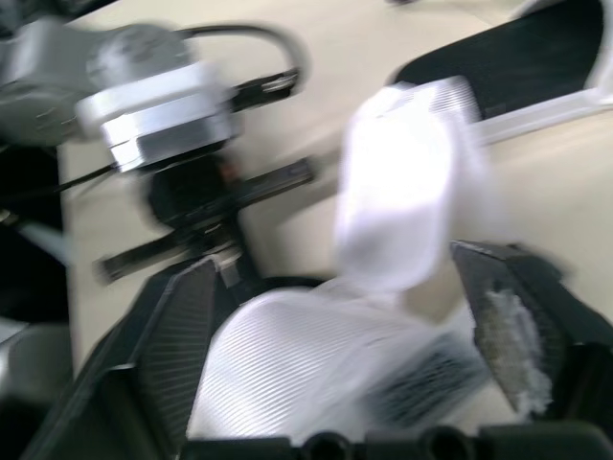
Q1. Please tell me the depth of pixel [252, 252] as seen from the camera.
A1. 0.196 m.

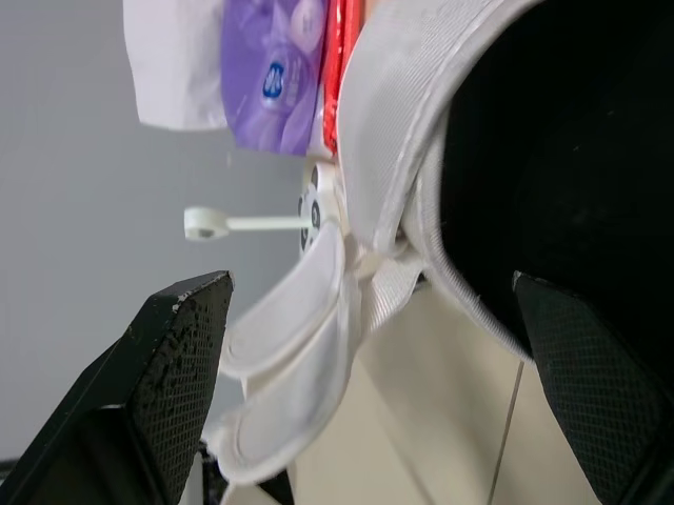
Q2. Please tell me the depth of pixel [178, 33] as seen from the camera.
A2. 0.333 m.

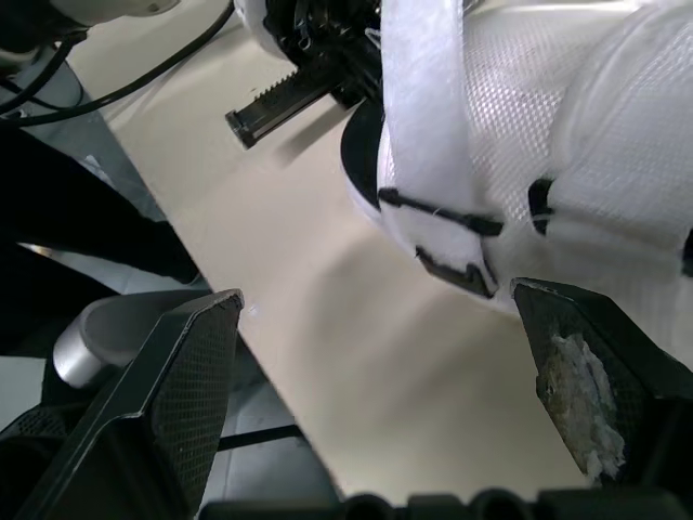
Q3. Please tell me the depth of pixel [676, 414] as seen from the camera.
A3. 0.058 m.

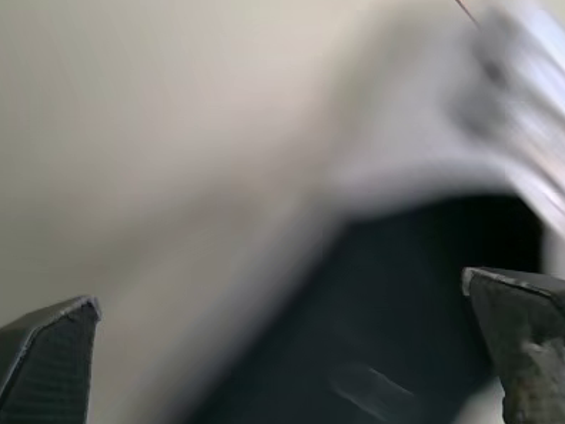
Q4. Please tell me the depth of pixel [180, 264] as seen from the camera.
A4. 0.149 m.

